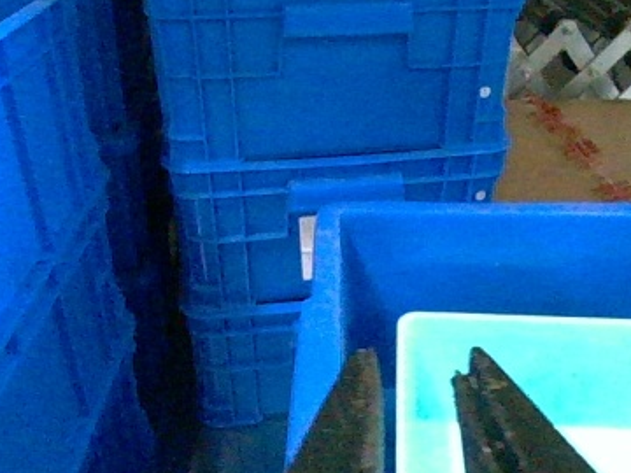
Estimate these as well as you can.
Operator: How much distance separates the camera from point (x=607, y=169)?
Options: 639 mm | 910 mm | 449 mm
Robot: 910 mm
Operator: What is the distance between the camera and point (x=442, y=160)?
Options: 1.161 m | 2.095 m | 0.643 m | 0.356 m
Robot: 0.643 m
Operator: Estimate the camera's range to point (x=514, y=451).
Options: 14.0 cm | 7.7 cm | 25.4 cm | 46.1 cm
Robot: 7.7 cm
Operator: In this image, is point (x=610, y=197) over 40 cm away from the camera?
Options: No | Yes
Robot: Yes
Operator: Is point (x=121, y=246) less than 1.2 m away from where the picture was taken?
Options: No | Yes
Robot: Yes
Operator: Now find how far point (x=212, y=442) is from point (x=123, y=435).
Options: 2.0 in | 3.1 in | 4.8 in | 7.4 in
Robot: 4.8 in
